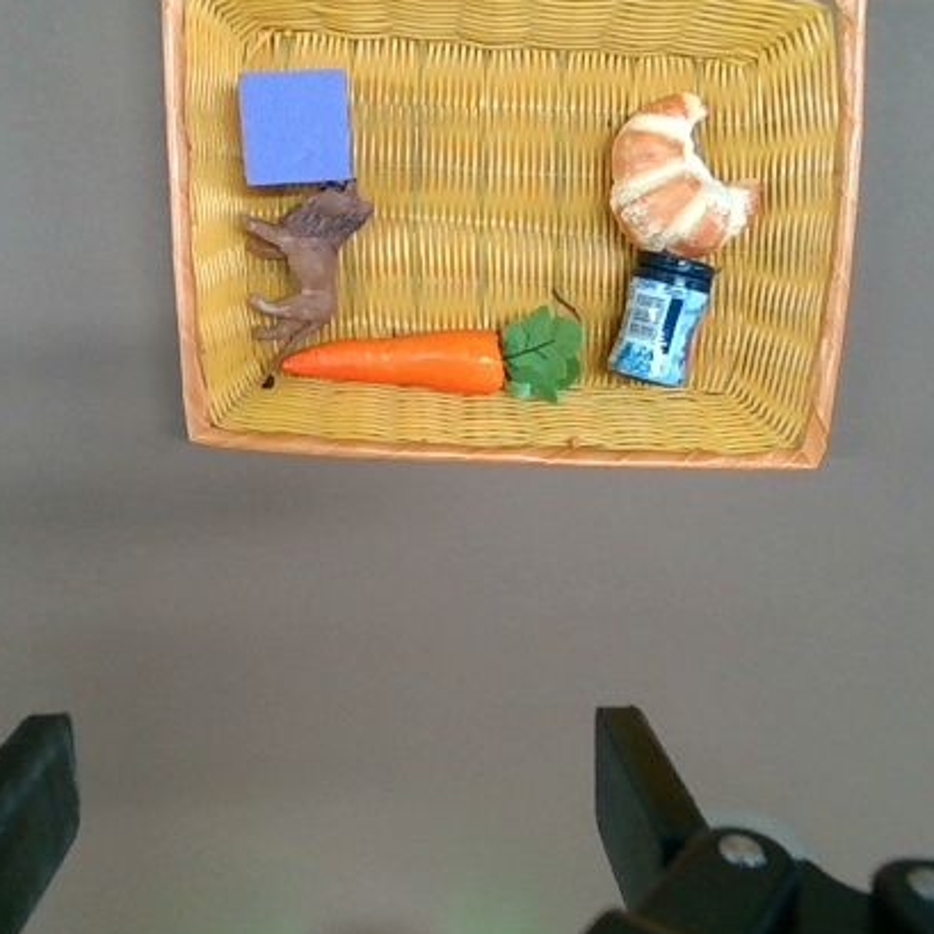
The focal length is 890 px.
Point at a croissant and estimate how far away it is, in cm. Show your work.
Position in the image: (670, 204)
Edge pixels: (631, 118), (717, 248)
Size in pixels = √((717 - 631)² + (248 - 118)²) = 156 px
True size ≈ 9.4 cm
Depth = focal length · true size / size in pixels = 890 · 9.4 / 156 = 53.6 cm
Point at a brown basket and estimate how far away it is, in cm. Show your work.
Position in the image: (496, 67)
Edge pixels: (171, 195), (853, 220)
Size in pixels = √((853 - 171)² + (220 - 195)²) = 682 px
True size ≈ 39.5 cm
Depth = focal length · true size / size in pixels = 890 · 39.5 / 682 = 51.5 cm
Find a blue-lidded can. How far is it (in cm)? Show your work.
Position in the image: (670, 288)
Edge pixels: (641, 380), (679, 258)
Size in pixels = √((679 - 641)² + (380 - 258)²) = 128 px
True size ≈ 7.8 cm
Depth = focal length · true size / size in pixels = 890 · 7.8 / 128 = 54.2 cm
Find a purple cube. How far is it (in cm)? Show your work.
Position in the image: (293, 110)
Edge pixels: (291, 70), (299, 184)
Size in pixels = √((299 - 291)² + (184 - 70)²) = 114 px
True size ≈ 6.2 cm
Depth = focal length · true size / size in pixels = 890 · 6.2 / 114 = 48.4 cm
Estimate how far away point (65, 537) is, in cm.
60.9
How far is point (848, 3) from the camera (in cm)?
48.8
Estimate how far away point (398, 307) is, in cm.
57.9
